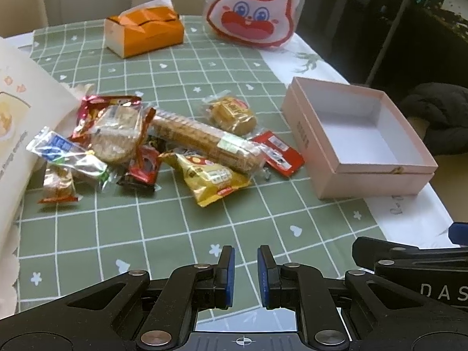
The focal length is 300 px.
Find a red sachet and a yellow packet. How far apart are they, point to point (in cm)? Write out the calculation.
Red sachet: pixel (278, 153), depth: about 41.4 cm
Yellow packet: pixel (212, 178), depth: about 32.9 cm
Difference across the image: about 9.3 cm
Depth difference = 41.4 - 32.9 = 8.5 cm
Total distance = sqrt(difference across the image^2 + depth difference^2) = sqrt(9.3^2 + 8.5^2) = 12.6 cm
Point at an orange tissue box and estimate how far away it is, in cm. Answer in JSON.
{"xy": [143, 30], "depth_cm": 50.7}
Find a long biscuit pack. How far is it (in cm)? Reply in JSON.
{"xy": [202, 139], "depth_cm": 35.9}
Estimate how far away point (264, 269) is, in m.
0.114
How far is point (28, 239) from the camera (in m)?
0.263
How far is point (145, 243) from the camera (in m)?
0.297
